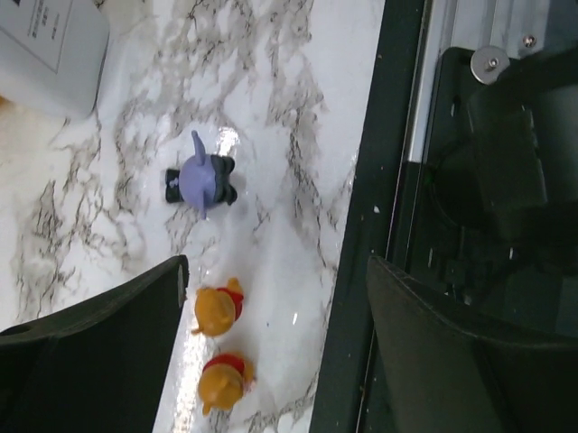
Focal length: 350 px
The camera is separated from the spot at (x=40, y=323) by 8.2 centimeters.
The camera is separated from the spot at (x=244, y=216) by 25.0 centimeters.
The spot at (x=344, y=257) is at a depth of 25.4 centimeters.
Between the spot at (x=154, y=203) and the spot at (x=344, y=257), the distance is 13.9 centimeters.
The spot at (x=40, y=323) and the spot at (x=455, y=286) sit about 24.2 centimeters from each other.
